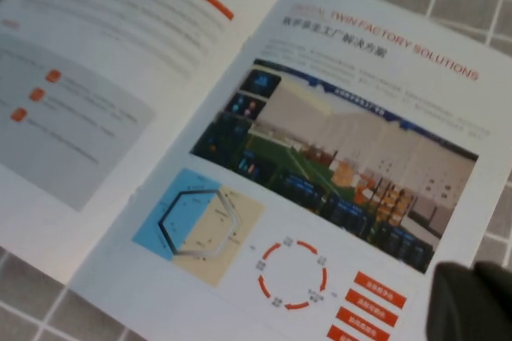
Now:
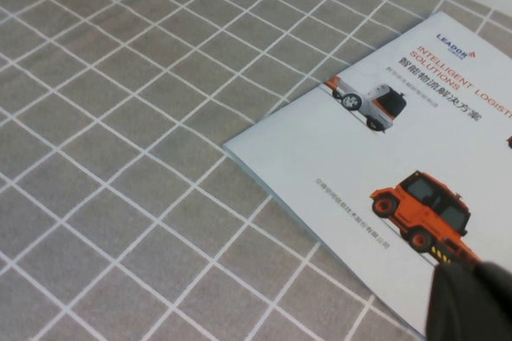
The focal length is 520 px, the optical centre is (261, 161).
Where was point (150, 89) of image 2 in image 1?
out of view
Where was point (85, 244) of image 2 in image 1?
out of view
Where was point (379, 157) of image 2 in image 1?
[263, 217]
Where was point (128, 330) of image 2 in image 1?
out of view
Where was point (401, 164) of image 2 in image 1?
[290, 221]
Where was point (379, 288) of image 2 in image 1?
out of view
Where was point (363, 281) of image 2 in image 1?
out of view
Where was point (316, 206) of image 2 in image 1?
[192, 315]
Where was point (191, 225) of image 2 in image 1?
out of view
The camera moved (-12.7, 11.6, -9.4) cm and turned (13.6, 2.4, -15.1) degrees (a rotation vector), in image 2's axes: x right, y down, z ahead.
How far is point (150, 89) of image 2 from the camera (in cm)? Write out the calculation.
In image 1: out of view, so can't triangulate
Depth ≈ 43.9 cm
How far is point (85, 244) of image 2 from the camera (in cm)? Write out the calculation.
In image 1: out of view, so can't triangulate
Depth ≈ 34.5 cm
